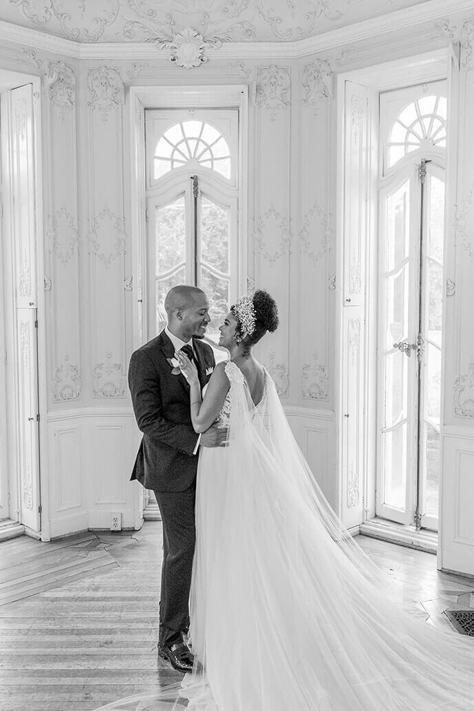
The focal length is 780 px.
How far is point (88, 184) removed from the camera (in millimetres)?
5464

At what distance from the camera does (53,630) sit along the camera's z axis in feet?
13.0

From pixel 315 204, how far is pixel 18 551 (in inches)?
123

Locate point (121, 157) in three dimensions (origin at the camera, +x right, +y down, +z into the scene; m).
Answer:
(-0.82, -1.40, 5.47)

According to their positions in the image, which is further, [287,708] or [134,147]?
[134,147]

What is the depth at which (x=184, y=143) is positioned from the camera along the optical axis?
5.74m

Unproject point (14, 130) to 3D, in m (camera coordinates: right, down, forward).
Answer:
(-1.57, -1.58, 5.40)

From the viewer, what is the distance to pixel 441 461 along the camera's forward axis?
492cm

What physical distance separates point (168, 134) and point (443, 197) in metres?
2.05

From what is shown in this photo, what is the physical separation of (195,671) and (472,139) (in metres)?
3.35

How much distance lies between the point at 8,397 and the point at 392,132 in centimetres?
336

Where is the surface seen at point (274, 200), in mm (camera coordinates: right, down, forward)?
(268, -1099, 5502)

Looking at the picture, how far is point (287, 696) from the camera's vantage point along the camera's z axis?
2.88 metres

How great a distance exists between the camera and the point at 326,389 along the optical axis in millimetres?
5473

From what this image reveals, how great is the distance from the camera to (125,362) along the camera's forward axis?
5.62m

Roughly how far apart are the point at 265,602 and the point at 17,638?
1.51 metres

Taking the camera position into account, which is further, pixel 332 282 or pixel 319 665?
pixel 332 282

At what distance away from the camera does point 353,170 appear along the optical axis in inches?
213

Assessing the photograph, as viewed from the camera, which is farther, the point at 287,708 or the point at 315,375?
the point at 315,375

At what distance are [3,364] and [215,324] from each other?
1.58 m

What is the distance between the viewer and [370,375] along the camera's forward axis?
222 inches
